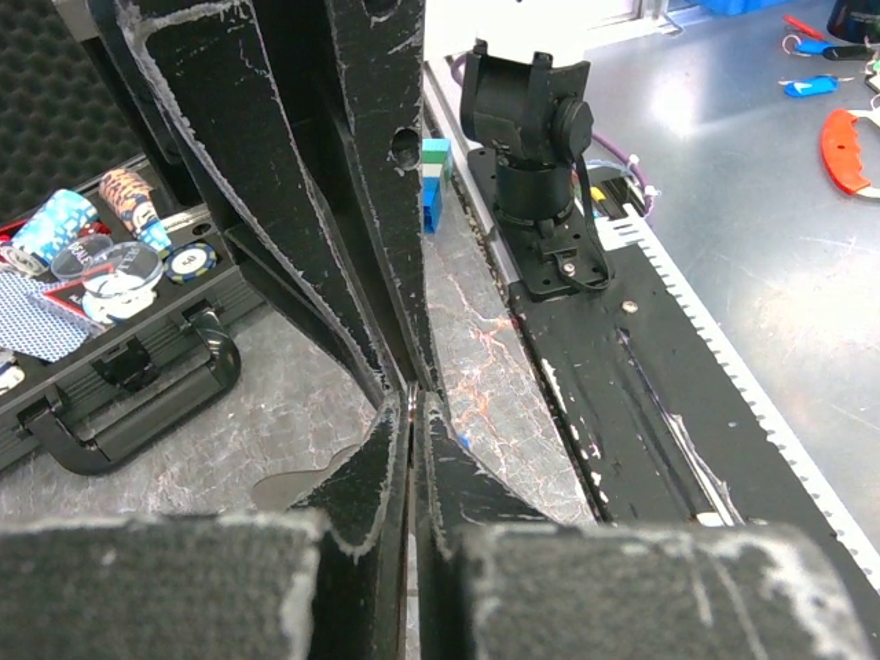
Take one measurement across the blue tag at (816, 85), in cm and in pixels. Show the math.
Real size ≈ 4.9 cm
Opposite edges: (785, 90), (837, 82)
Apparent size = √((837 − 785)² + (90 − 82)²) = 53 px
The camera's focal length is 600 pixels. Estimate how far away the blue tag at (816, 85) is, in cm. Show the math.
Distance = focal length × real size ÷ apparent size = 600 × 4.9 ÷ 53 = 55.5 cm
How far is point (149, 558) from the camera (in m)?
0.033
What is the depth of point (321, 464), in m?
0.395
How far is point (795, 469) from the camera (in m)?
0.351
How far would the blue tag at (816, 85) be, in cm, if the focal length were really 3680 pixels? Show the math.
Distance = focal length × real size ÷ apparent size = 3680 × 4.9 ÷ 53 = 340.2 cm
